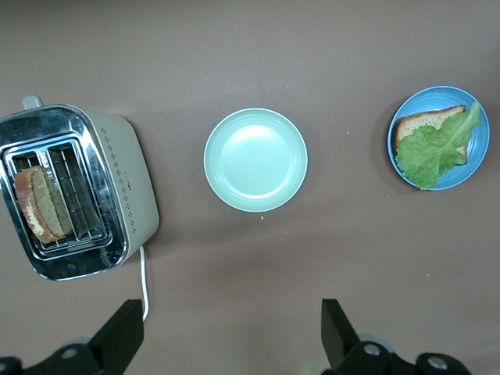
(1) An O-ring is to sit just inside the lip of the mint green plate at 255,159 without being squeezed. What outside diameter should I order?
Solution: ~18 centimeters
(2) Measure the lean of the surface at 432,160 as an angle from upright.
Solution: ~78°
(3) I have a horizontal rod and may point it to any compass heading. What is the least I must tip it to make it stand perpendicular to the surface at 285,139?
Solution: ~75°
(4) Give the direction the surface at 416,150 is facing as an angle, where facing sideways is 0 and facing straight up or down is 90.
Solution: ~70°
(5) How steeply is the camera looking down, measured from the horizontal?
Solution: ~82°
